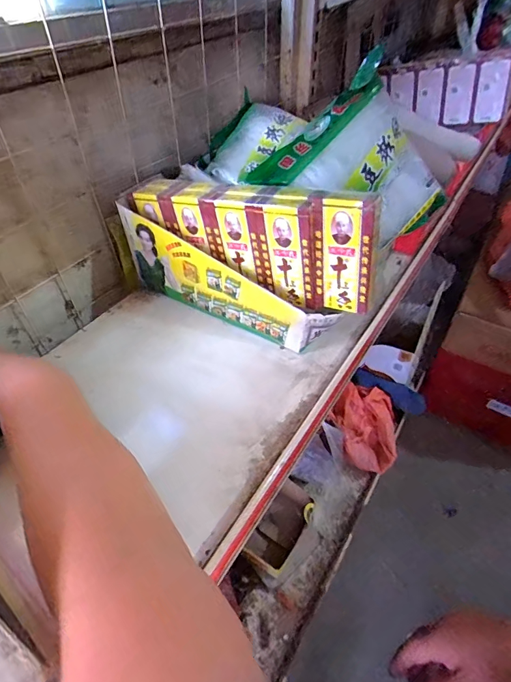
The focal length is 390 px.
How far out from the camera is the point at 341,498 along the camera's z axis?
696 millimetres

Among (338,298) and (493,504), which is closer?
(338,298)

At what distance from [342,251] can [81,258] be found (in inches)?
12.33

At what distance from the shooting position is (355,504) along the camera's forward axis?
698mm

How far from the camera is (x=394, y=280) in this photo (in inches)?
20.04

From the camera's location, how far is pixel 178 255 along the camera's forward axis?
0.445 m

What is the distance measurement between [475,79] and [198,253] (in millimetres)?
697

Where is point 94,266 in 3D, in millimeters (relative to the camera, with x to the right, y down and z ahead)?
(-206, -94, 493)

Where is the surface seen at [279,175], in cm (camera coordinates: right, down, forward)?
(2.7, -18.0, 42.0)

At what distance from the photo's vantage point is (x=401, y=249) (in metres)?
0.536

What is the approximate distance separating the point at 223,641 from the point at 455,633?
0.290 meters

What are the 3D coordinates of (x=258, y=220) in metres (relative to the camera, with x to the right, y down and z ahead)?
(0.003, -0.121, 0.390)

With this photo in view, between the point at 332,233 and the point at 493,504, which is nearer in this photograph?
the point at 332,233

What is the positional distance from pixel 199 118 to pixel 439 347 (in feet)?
2.202

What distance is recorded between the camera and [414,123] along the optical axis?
83.5 centimetres

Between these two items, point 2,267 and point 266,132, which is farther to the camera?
point 266,132

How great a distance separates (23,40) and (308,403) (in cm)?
44.1

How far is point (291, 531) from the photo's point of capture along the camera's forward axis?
26.17 inches

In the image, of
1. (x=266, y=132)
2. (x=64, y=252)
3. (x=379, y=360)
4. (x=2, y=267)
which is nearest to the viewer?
(x=2, y=267)

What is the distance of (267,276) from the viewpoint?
0.433 metres

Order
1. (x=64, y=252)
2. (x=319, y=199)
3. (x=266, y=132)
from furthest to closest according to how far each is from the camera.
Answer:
(x=266, y=132), (x=64, y=252), (x=319, y=199)

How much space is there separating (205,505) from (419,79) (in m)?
0.914

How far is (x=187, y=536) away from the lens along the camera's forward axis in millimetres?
295
